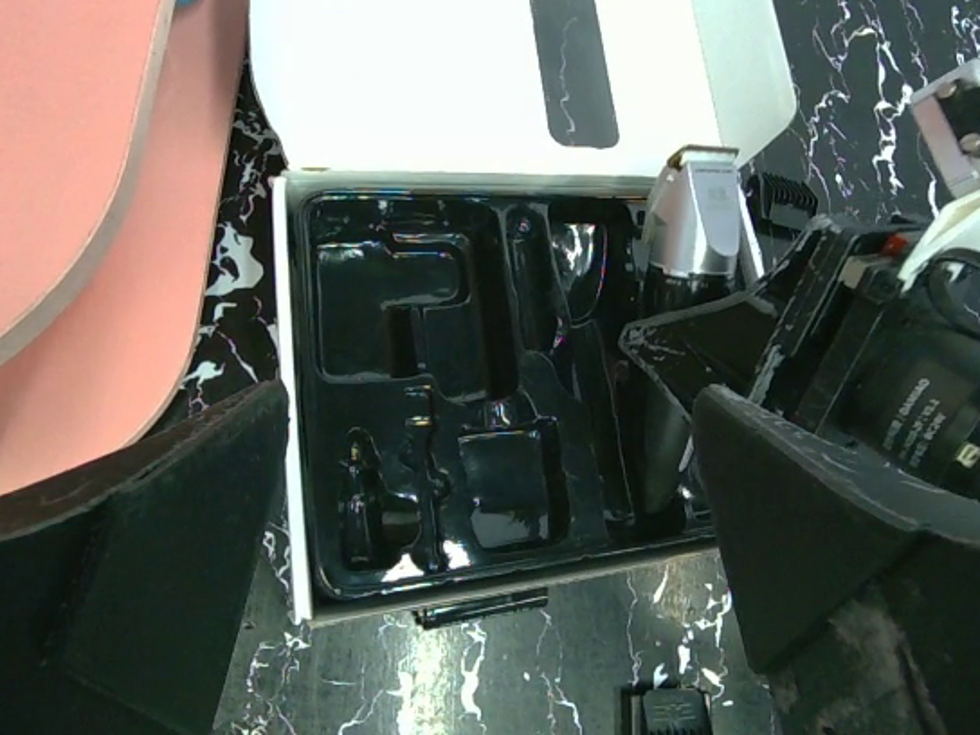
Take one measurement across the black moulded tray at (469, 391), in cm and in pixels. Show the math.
Actual size ~ 19.6 cm
Edges: (466, 193), (514, 574)
Apparent size = sqrt((514 - 466)**2 + (574 - 193)**2) = 384 px
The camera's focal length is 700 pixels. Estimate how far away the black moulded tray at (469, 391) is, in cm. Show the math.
Distance from the camera = focal length * actual size / apparent size = 700 * 19.6 / 384 = 35.7 cm
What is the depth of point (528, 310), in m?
0.377
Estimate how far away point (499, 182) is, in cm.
38.4
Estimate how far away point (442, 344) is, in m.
0.386
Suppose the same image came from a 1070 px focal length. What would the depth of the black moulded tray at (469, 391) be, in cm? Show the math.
Distance from the camera = focal length * actual size / apparent size = 1070 * 19.6 / 384 = 54.6 cm
